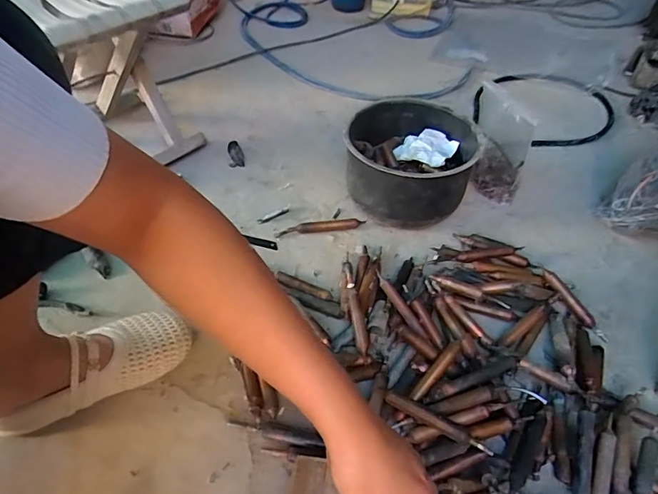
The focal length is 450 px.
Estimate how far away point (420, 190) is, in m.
0.747
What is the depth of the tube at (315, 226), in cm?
79.7
